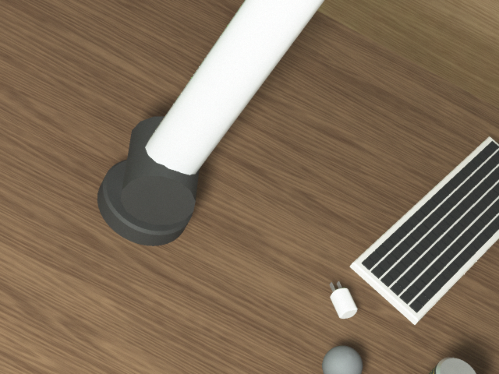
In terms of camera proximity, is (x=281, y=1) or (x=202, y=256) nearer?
(x=281, y=1)

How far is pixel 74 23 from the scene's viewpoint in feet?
7.849

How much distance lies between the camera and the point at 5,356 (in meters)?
1.975

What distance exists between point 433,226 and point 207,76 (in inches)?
22.65

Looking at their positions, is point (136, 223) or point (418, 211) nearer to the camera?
point (136, 223)

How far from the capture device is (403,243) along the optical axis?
7.682 feet

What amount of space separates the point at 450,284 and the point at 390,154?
0.859 ft

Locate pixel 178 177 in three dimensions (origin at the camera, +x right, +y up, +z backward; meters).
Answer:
(-0.097, 0.013, -2.081)

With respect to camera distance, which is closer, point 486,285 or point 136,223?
point 136,223

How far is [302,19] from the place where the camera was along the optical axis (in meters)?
1.872

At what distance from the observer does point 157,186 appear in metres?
2.088

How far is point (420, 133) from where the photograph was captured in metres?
2.536

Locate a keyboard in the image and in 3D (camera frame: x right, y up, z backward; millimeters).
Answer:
[437, 237], at (293, -78, -2380)

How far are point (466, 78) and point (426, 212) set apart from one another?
4.980 ft

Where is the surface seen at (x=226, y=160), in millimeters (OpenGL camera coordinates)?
(-35, 41, -2334)

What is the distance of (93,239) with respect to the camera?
2145 mm

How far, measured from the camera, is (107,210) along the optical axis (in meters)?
2.156

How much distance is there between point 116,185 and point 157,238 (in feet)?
0.319
